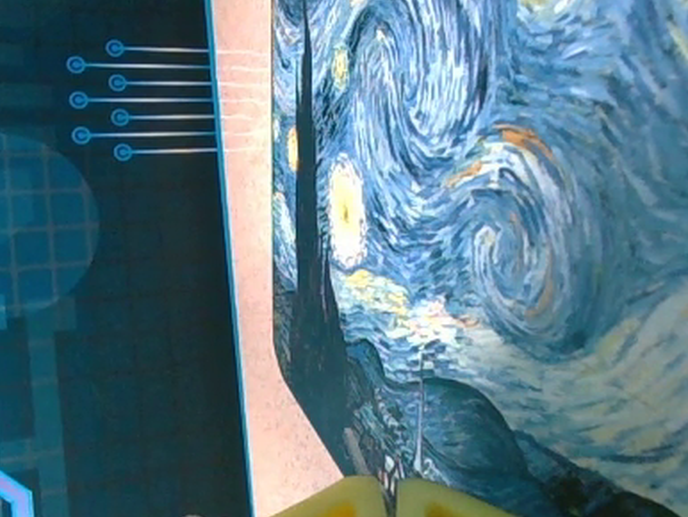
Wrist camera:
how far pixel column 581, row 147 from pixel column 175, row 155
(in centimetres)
Approximately 72.2 cm.
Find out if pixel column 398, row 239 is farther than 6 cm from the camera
Yes.
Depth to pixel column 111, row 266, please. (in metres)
Approximately 0.725 m.
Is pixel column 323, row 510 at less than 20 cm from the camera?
Yes.
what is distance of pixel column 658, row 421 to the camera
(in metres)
Approximately 0.065 m.
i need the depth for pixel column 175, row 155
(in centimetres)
Approximately 75.6 cm.
